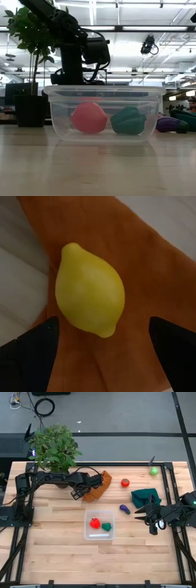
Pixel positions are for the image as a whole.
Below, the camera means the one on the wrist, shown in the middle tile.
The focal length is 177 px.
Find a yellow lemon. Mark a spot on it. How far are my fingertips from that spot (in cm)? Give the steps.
Where the fingertips would meet: pixel (105, 326), depth ≈ 11.0 cm
Yellow lemon: pixel (89, 298), depth ≈ 10.1 cm
Ahead = object depth - fingertip depth = 10.1 - 11.0 = -0.9 cm
Right of the fingertips ≈ -1.0 cm
Down from the fingertips ≈ -1.8 cm
Total distance = √(ahead² + right² + down²) = √((-0.9)² + (-1.0)² + (-1.8)²) = 2.2 cm
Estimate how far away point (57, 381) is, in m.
0.13
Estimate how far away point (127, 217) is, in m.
0.12
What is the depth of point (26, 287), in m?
0.13
